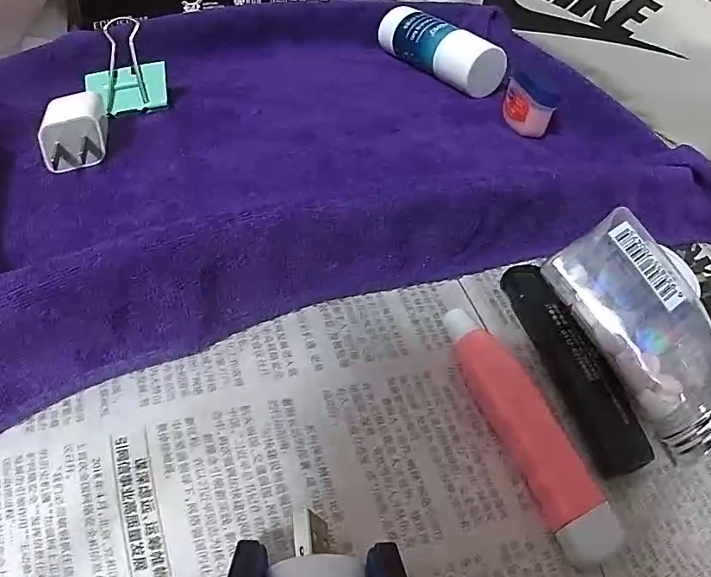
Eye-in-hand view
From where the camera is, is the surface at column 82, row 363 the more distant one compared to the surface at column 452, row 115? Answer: Nope.
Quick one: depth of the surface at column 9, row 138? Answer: It's about 21.8 centimeters away.
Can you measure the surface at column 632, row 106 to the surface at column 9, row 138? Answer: 39.1 centimeters
